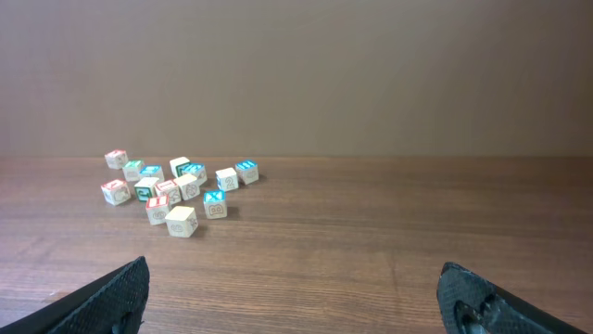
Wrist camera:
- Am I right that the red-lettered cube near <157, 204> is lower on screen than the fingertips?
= no
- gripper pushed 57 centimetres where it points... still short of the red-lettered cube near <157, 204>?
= no
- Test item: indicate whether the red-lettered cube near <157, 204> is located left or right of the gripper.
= left
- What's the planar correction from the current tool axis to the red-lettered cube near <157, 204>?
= 19.9 centimetres left, 16.0 centimetres down
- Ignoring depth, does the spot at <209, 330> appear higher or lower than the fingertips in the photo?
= lower
